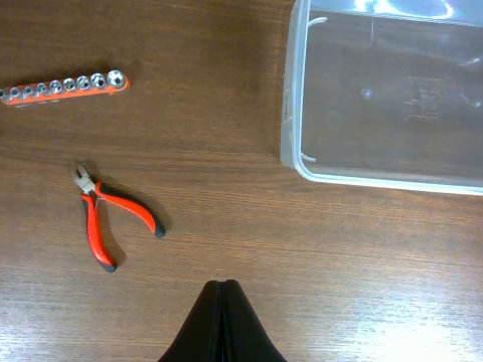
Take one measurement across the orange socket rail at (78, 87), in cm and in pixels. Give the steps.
Real span ≈ 12.2 cm
Edge pixels: (1, 100), (128, 80)
Apparent span = √((128 - 1)² + (100 - 80)²) = 129 px
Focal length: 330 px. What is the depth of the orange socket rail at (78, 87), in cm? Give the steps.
Depth = focal length · real span / apparent span = 330 · 12.2 / 129 = 31.2 cm
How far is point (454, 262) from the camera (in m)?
0.35
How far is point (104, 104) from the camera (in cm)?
32.5
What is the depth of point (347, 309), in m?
0.34
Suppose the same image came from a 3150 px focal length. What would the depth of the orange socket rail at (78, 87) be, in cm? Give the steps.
Depth = focal length · real span / apparent span = 3150 · 12.2 / 129 = 297.9 cm
